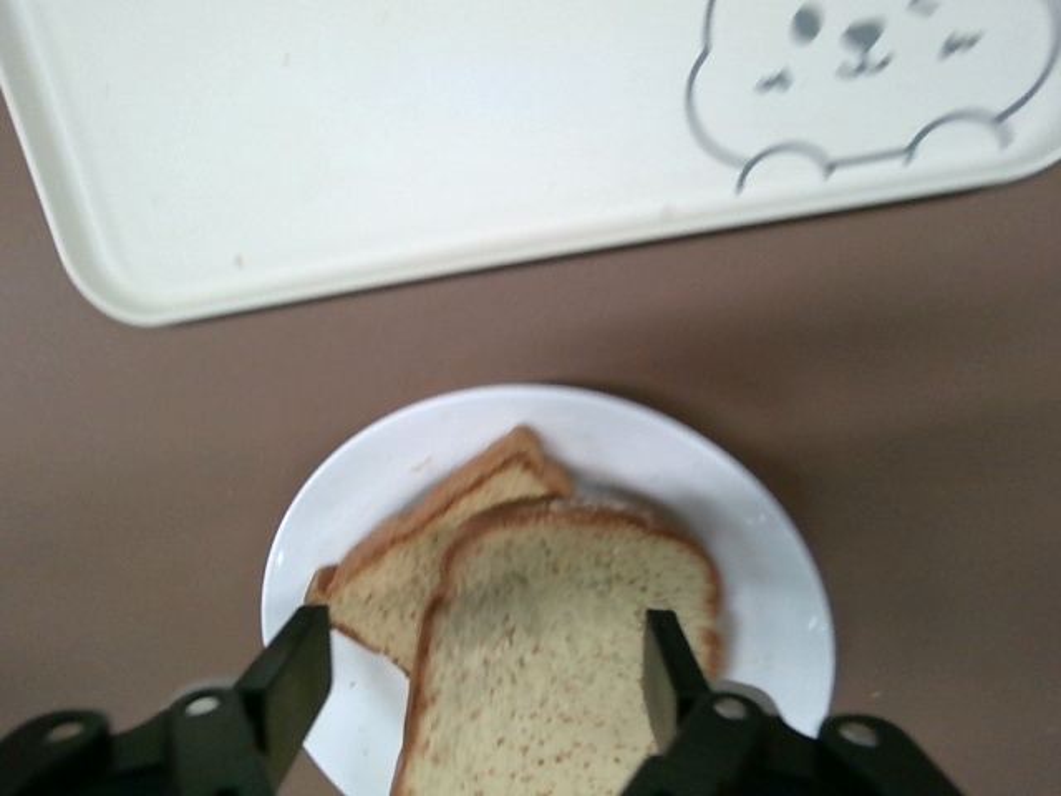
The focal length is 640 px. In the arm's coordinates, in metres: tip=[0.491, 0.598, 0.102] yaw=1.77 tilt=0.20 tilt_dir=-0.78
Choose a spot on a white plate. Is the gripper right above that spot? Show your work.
White plate: pixel (730, 516)
Where the gripper would land: (530, 534)
Offset right in the picture ≈ 0.070 m
Offset up in the picture ≈ 0.003 m
Picture right, in the arm's axes = (cos(yaw), sin(yaw)) = (cos(1.77), sin(1.77)) = (-0.198, 0.980)
Picture up, in the arm's axes = (-sin(yaw), cos(yaw)) = (-0.980, -0.198)
Move = offset right · picture right + offset up · picture up = 0.070 · (-0.198, 0.980) + 0.003 · (-0.980, -0.198) = (-0.017, 0.068) m
New position = tip + move = (0.491, 0.598) + (-0.017, 0.068) = (0.474, 0.666) m
Distance to move = √((-0.017)² + 0.068²) = 0.070 m
Lined up (within 0.02 m)? 0.070 ≥ 0.02, so no
